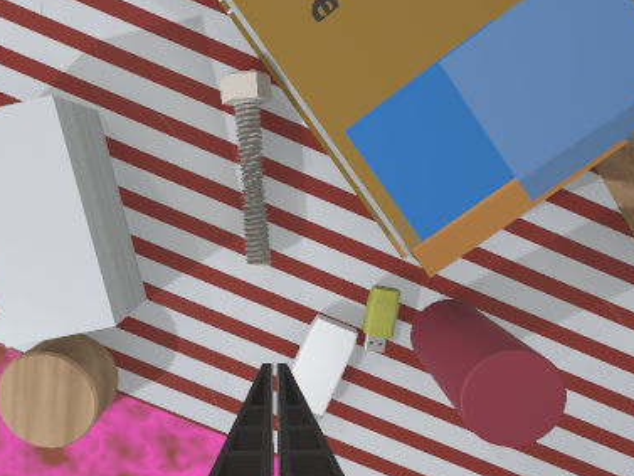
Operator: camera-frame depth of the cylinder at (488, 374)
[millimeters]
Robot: It's about 124 mm away.
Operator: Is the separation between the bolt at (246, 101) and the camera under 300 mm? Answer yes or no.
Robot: yes
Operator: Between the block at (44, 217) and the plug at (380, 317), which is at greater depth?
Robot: The plug, it's more distant.
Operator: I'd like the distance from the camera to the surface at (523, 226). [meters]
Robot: Looks like 0.170 m.
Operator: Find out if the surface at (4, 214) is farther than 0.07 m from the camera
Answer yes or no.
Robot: yes
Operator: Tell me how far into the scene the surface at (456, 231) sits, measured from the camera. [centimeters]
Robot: 13.5 cm, roughly.
